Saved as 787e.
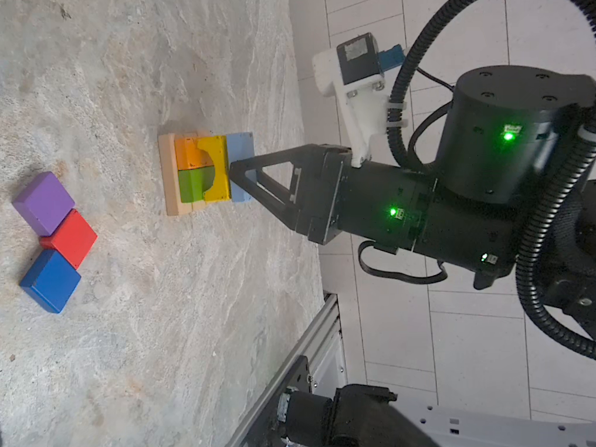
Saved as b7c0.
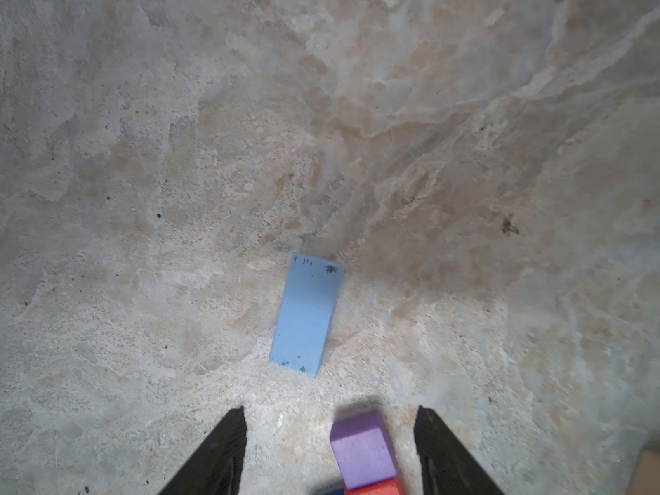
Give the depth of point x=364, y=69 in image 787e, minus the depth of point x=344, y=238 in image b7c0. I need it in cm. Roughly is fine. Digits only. 15
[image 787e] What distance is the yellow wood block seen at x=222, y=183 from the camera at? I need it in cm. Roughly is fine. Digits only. 37
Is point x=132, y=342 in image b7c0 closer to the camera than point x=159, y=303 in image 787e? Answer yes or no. Yes
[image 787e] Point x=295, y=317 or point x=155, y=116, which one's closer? point x=155, y=116
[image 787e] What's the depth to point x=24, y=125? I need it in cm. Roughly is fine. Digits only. 23
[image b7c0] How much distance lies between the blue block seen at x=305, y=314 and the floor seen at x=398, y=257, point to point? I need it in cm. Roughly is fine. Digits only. 6
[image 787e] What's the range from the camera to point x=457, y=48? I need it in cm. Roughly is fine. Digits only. 74
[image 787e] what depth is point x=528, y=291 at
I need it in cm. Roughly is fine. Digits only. 30
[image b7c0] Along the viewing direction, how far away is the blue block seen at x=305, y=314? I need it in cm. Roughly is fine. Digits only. 15
